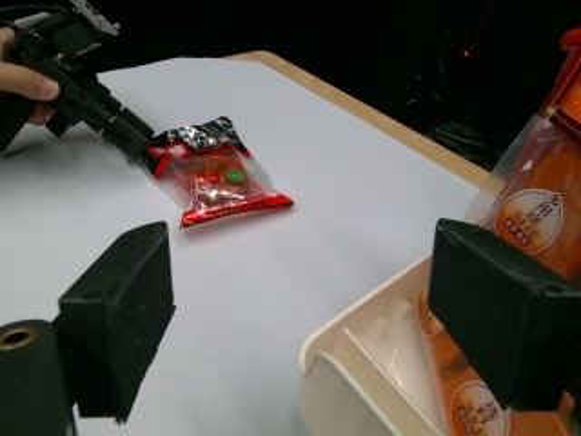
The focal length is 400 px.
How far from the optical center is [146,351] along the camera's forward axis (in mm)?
78

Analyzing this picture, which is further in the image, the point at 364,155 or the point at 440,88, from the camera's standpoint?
the point at 440,88

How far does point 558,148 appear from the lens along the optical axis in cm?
20.9

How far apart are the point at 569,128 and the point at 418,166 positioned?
0.25m

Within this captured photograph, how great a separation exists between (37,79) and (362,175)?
318 millimetres

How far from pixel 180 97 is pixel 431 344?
1.396 feet

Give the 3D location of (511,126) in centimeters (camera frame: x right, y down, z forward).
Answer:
(87.0, -36.3, 160.4)

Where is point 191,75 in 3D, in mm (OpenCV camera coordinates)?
(-145, -209, 568)

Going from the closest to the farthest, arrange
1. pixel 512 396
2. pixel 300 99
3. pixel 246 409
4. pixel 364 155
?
pixel 512 396, pixel 246 409, pixel 364 155, pixel 300 99

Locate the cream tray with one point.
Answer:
(338, 364)

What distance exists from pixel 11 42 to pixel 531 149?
398 millimetres

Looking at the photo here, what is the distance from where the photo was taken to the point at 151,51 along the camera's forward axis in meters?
1.22

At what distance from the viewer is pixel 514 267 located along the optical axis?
0.248 feet

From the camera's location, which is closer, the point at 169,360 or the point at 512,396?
the point at 512,396

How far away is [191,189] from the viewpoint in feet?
1.13

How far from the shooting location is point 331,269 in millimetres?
324

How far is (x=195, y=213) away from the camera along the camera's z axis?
329 mm

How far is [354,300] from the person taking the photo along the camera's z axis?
0.997 feet
